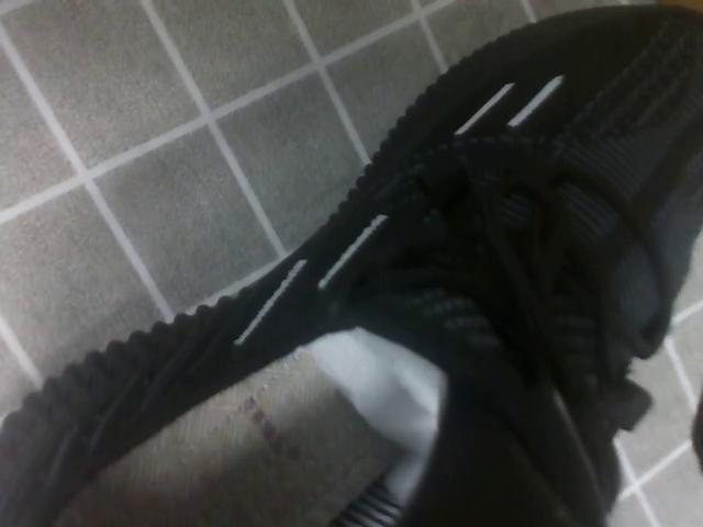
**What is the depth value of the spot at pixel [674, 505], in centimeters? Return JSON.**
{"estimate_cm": 27.0}

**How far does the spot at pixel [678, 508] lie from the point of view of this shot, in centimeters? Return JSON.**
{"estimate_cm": 27.0}

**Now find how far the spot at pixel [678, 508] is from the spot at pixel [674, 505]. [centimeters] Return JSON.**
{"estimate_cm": 0.2}

